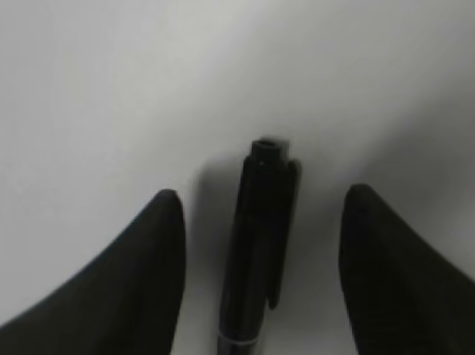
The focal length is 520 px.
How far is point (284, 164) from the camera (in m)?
0.128
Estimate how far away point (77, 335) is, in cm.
6.7
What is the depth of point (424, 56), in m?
0.126
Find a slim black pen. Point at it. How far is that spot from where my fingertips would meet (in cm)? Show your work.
Where the fingertips would meet: pixel (263, 228), depth ≈ 12.1 cm
Slim black pen: pixel (255, 257), depth ≈ 12.9 cm
Forward = object depth - fingertip depth = 12.9 - 12.1 = 0.8 cm
Right of the fingertips ≈ -0.2 cm
Down from the fingertips ≈ 0.9 cm
Total distance = sqrt(forward^2 + right^2 + down^2) = sqrt(0.8^2 + (-0.2)^2 + 0.9^2) = 1.2 cm
